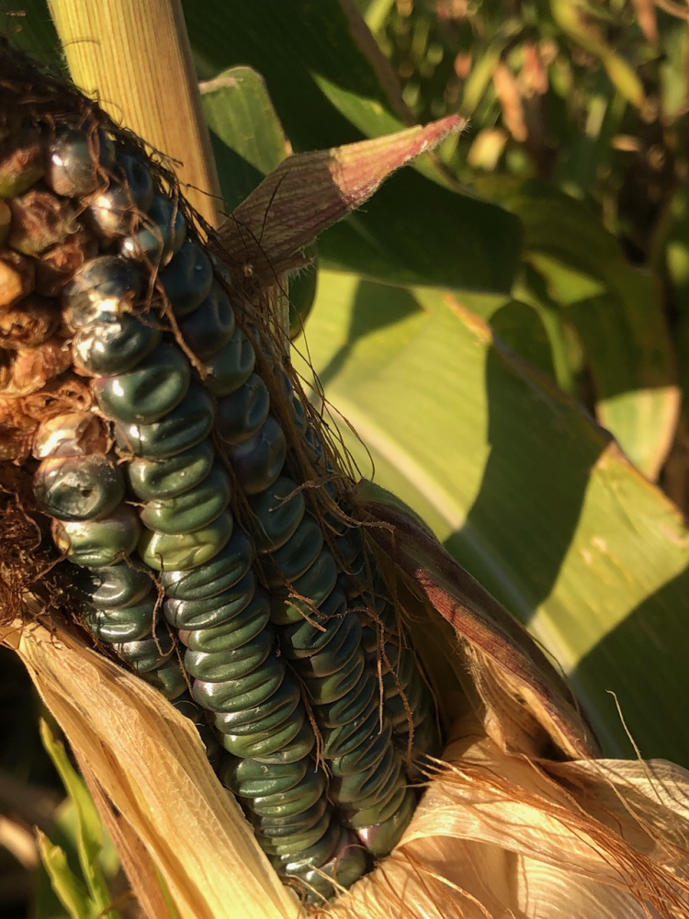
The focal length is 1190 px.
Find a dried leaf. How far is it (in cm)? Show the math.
Location: (482, 635)
Edge pixels: (364, 481), (576, 756)
Size in pixels = √((576 - 364)² + (756 - 481)²) = 347 px
Real size ≈ 4.0 cm
Depth = focal length × real size / size in pixels = 1190 × 4.0 / 347 = 13.7 cm
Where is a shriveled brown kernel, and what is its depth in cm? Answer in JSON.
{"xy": [71, 436], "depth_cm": 10.7}
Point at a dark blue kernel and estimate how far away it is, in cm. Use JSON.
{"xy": [171, 428], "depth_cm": 10.7}
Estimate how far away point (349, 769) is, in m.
0.14
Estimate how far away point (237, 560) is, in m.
0.11
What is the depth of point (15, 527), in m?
0.11
